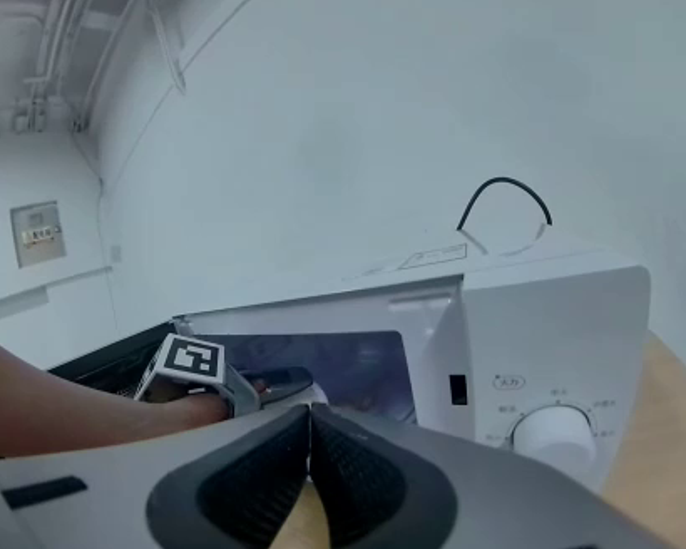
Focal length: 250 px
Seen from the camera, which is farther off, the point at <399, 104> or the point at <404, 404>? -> point at <399, 104>
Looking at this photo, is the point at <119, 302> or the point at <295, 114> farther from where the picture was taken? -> point at <119, 302>
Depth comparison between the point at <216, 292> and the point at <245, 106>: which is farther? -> point at <216, 292>
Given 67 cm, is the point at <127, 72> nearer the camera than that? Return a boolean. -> false
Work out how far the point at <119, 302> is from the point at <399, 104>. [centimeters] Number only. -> 255.9
